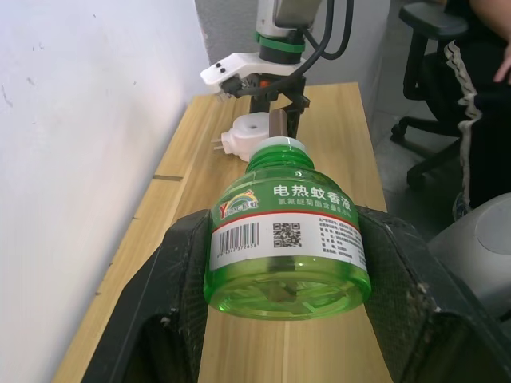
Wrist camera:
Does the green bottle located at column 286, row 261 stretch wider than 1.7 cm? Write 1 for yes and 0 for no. 1
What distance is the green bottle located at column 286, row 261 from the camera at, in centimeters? Roughly 6.6 cm from the viewpoint.
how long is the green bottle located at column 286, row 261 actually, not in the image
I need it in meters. About 0.056 m.
